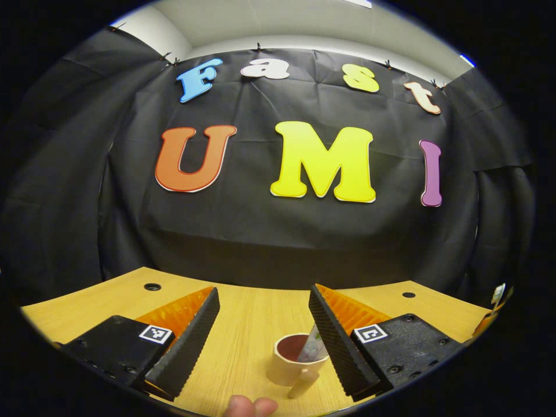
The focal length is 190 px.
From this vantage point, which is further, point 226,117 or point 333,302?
point 226,117

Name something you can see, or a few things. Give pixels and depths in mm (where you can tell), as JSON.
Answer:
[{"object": "tan cup", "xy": [295, 364]}, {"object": "wooden desktop", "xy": [247, 330], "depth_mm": 268}, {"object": "toothpaste", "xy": [313, 349]}]

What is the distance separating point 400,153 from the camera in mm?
546

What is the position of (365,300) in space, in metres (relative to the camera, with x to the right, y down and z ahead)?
(0.246, 0.284, 0.409)

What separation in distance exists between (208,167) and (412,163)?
0.72 metres

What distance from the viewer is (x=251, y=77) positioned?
59.2 centimetres

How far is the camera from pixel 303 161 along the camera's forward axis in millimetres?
544

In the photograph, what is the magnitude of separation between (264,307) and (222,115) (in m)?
0.70

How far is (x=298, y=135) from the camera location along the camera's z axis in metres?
0.56

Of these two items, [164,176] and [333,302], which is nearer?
[333,302]

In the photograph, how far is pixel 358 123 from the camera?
56.4 cm

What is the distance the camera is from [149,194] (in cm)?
50.6

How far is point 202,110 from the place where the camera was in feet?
1.88

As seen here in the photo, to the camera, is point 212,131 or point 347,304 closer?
point 347,304

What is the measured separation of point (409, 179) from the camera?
53.7 cm

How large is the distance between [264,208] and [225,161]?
0.21 meters

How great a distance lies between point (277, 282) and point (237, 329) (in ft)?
0.82

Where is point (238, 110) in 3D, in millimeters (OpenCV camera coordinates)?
(-139, -404, 577)
